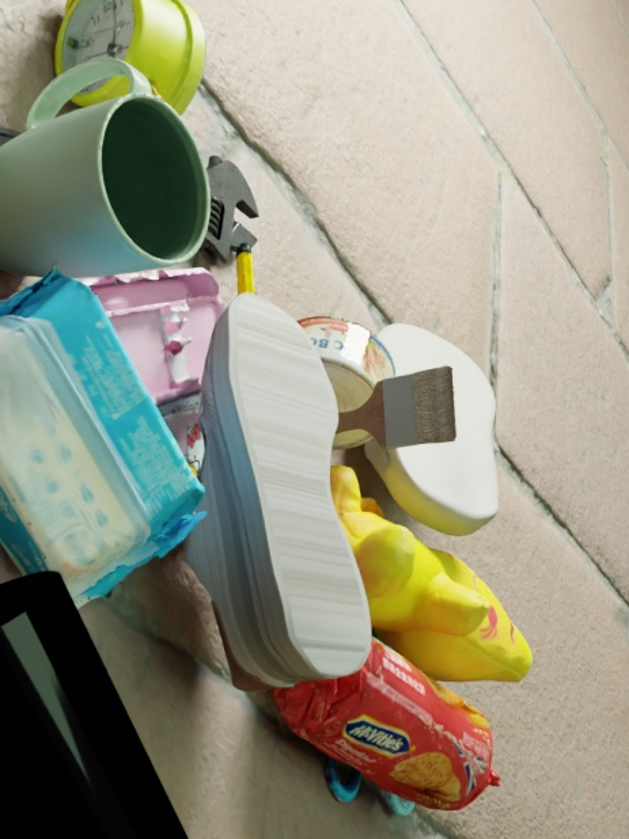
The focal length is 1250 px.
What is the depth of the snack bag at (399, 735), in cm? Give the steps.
Opposite edges: (300, 682), (476, 798)
Actual size across the view ≈ 13.1 cm
Size in pixels = √((476 − 300)² + (798 − 682)²) = 211 px
Distance = focal length × actual size ÷ size in pixels = 1250 × 13.1 ÷ 211 = 77.6 cm
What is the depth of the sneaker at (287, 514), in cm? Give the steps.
Opposite edges: (235, 298), (292, 685)
Actual size across the view ≈ 21.9 cm
Size in pixels = √((292 − 235)² + (685 − 298)²) = 391 px
Distance = focal length × actual size ÷ size in pixels = 1250 × 21.9 ÷ 391 = 70.0 cm
